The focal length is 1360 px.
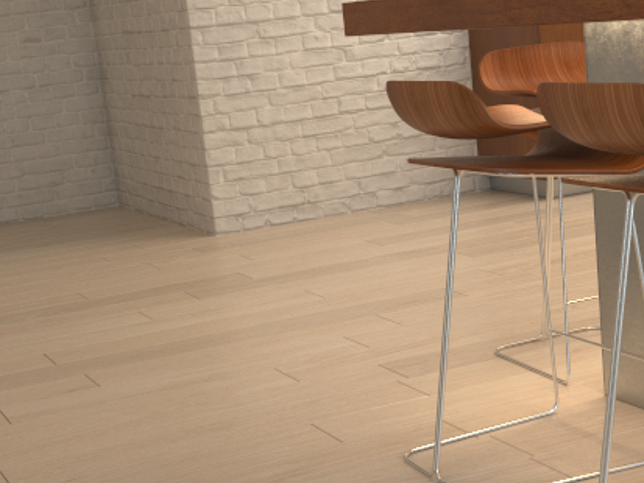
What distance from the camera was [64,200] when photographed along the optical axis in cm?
724

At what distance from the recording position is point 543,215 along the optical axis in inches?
219

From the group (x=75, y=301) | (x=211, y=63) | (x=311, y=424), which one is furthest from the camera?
(x=211, y=63)

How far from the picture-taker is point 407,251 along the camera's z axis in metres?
5.09

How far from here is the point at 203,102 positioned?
19.2ft

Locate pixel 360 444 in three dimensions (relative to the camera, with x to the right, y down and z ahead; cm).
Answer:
(8, 44, 289)

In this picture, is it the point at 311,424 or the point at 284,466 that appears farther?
the point at 311,424

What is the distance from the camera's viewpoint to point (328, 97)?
6.09 m

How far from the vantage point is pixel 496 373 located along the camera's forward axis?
10.9ft

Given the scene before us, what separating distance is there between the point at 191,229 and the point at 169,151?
0.41m

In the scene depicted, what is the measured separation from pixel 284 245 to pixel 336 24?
44.4 inches

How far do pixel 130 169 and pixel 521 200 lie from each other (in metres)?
2.13

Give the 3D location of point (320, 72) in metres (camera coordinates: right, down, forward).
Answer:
(-0.01, -0.74, 6.06)

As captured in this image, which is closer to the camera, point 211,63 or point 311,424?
point 311,424

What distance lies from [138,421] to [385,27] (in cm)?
111

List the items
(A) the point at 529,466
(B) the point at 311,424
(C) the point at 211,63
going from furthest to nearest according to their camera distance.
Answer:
1. (C) the point at 211,63
2. (B) the point at 311,424
3. (A) the point at 529,466

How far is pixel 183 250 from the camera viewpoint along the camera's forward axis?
5682 mm

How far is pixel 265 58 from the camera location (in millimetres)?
5956

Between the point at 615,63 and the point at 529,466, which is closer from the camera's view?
the point at 529,466

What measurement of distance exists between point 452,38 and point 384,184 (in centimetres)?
74

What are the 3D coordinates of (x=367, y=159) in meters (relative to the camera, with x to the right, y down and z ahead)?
(0.20, -0.36, 6.20)

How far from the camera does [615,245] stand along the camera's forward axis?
115 inches

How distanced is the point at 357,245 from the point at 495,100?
4.13ft
